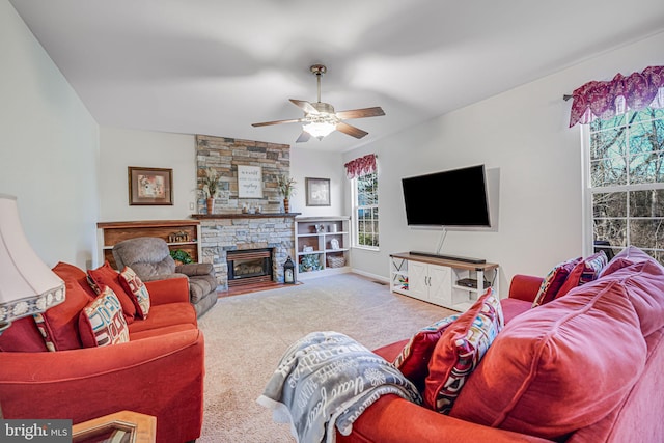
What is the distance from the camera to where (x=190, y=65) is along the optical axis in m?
2.69

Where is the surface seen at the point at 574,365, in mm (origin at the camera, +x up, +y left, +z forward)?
(-315, -529, 646)

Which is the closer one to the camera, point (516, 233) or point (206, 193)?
point (516, 233)

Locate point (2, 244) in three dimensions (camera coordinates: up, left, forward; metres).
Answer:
(-0.07, 0.95, 0.85)

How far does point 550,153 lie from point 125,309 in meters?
4.13

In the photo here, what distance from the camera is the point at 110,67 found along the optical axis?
270 cm

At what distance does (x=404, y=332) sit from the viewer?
305 cm

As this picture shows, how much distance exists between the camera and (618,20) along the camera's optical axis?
7.19 feet

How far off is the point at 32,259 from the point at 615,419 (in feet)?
5.47

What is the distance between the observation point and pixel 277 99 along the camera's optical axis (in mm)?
3447

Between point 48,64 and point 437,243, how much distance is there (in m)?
4.62

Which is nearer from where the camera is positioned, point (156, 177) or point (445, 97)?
point (445, 97)

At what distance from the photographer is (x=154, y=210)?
4.71 meters

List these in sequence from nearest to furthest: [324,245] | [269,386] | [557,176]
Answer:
[269,386], [557,176], [324,245]

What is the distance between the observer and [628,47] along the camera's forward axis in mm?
2521

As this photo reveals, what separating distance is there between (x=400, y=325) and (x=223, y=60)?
3137mm

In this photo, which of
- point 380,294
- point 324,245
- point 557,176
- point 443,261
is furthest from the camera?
point 324,245

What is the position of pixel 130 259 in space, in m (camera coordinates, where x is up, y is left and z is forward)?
(-0.43, 2.28, 3.35)

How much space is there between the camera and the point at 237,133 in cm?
488

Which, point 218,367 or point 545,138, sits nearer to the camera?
point 218,367

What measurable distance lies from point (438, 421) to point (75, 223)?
3.71m

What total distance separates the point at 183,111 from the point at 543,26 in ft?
12.7

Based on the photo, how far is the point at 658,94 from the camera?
2.35 m
